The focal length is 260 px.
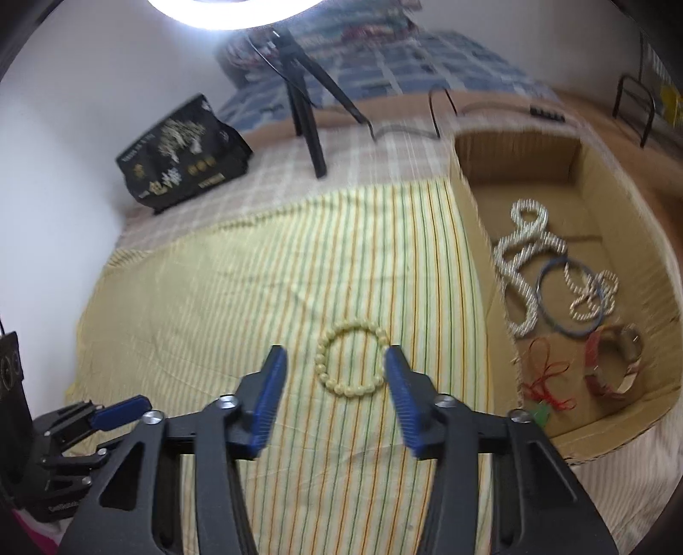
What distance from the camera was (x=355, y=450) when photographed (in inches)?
6.23

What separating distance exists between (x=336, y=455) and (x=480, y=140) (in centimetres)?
29.1

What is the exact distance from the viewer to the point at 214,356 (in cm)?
22.8

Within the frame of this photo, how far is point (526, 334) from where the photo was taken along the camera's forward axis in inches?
5.99

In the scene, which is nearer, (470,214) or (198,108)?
(470,214)

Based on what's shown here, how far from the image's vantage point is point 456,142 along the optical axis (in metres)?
0.192

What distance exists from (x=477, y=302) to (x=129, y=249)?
1.760ft

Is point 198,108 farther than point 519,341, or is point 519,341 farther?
point 198,108

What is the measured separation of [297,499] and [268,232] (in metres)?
0.263

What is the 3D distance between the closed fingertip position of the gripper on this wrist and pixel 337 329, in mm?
75

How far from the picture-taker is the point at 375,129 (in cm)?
33.1

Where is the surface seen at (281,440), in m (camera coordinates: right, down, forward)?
(-0.042, 0.121, 0.175)

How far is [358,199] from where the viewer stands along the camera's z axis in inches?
10.26

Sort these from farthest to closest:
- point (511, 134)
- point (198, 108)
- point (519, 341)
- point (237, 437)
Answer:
point (198, 108) → point (511, 134) → point (519, 341) → point (237, 437)

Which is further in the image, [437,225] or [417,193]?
[417,193]

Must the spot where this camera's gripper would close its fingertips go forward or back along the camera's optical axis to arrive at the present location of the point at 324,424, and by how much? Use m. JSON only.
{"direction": "forward", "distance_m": 0.044}

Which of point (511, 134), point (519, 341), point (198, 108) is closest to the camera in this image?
point (519, 341)

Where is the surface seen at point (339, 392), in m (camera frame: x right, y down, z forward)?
(0.002, 0.079, 0.179)

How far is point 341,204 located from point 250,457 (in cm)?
24.6

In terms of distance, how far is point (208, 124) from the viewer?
29.8 centimetres

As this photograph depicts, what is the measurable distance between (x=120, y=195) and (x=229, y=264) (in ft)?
1.514

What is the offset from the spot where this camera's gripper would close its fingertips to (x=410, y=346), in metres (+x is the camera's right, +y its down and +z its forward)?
(0.052, 0.009, 0.053)

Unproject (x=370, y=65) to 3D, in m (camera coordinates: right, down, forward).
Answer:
(0.100, -0.642, 0.568)

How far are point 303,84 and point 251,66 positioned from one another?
830 millimetres

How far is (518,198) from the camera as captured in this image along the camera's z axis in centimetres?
20.4

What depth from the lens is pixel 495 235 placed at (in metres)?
0.195

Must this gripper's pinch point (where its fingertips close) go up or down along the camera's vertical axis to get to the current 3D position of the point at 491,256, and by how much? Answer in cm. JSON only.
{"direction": "up", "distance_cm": 5.2}
